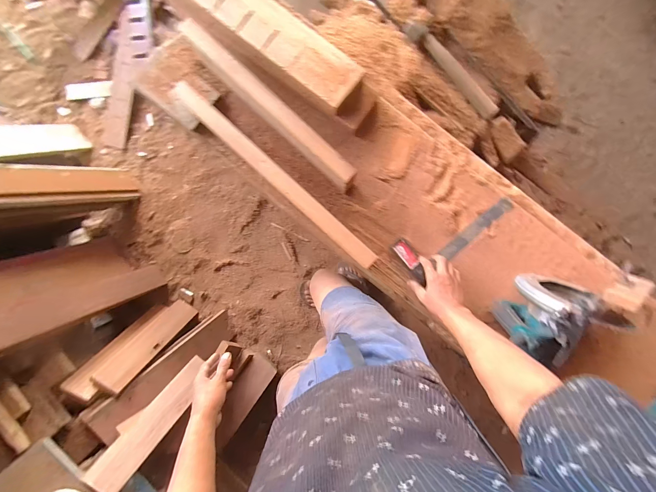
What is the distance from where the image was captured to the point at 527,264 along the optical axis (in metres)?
0.711

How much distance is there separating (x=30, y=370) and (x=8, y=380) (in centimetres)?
5.2

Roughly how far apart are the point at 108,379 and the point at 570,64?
259.2 cm

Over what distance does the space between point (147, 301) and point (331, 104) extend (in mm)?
1250

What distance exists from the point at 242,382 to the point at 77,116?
1.428 meters

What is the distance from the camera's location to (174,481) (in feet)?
1.383

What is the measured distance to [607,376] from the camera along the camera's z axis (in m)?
0.722

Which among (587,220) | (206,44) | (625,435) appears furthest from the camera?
(587,220)

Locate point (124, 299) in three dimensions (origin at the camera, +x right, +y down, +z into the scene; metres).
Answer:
(-0.892, 0.235, 1.250)

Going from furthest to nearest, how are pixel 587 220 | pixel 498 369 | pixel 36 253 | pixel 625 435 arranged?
pixel 587 220, pixel 36 253, pixel 498 369, pixel 625 435

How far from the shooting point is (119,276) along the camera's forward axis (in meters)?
1.291

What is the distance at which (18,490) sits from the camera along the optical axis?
0.872m

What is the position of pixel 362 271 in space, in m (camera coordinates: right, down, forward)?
(0.089, 0.065, 0.728)

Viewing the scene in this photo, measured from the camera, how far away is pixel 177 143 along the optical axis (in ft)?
4.364

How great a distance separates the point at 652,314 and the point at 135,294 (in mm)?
1772

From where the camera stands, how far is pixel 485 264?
2.333 ft

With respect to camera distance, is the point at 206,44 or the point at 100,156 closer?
the point at 206,44

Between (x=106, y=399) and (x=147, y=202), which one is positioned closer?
(x=106, y=399)

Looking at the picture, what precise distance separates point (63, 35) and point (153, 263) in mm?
1149

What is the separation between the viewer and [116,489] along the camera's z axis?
845 millimetres

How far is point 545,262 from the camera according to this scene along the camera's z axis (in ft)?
2.333

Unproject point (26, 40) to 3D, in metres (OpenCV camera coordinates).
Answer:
(-1.344, -0.915, 1.273)
